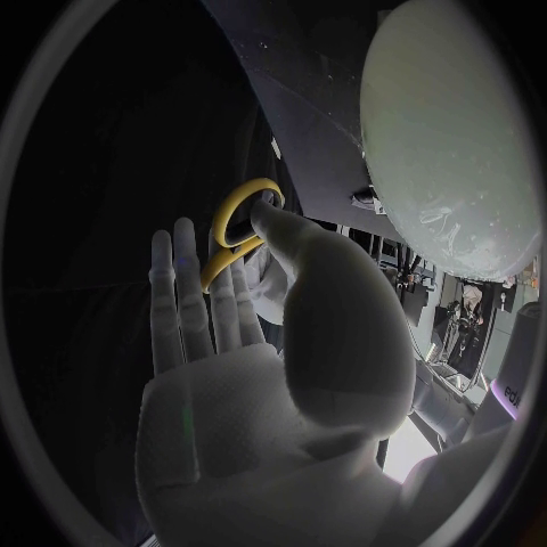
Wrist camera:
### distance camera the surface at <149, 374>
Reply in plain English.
The distance between the lens and the surface at <149, 374> is 39.1 centimetres.

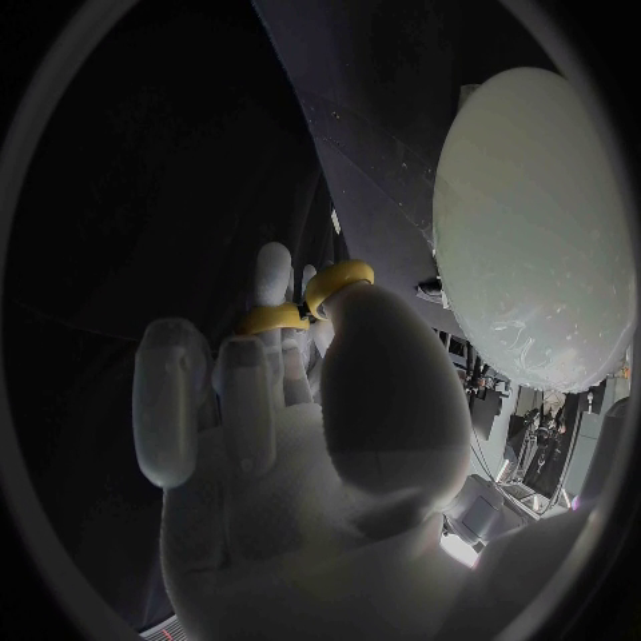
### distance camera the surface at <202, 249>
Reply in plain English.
The distance between the lens and the surface at <202, 249> is 35.8 centimetres.

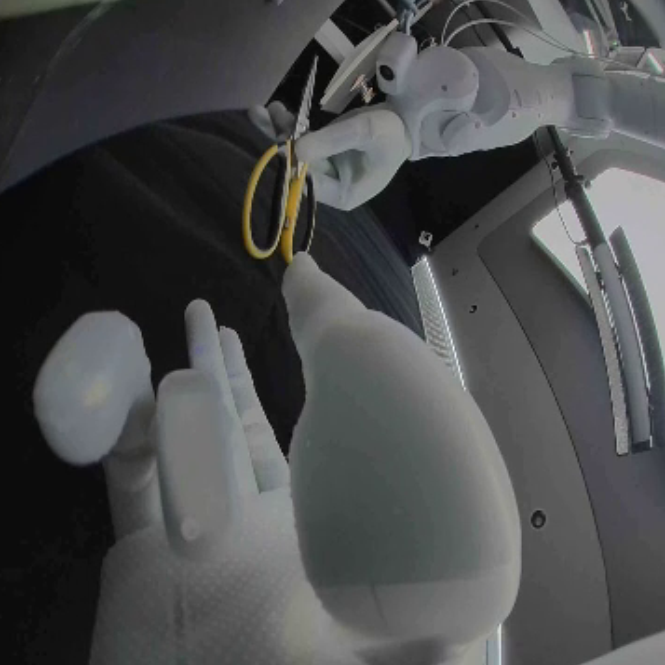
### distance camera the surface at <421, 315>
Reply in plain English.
The distance between the lens and the surface at <421, 315> is 239.5 centimetres.

